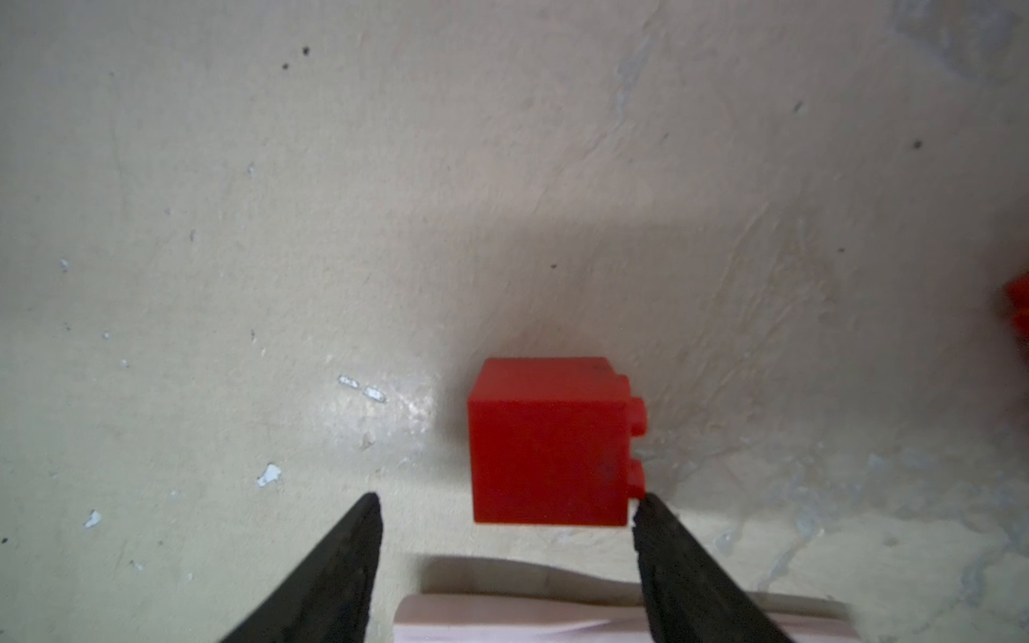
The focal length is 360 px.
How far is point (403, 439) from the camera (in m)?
0.12
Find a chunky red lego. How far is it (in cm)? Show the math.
Position in the image: (555, 413)
Endpoints: (470, 442), (629, 442)
Size in the image = 629 − 470 = 159 px
Actual size ≈ 3.7 cm
Depth = focal length × actual size ÷ size in the image = 360 × 3.7 ÷ 159 = 8.4 cm
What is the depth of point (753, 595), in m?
0.12
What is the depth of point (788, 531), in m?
0.12
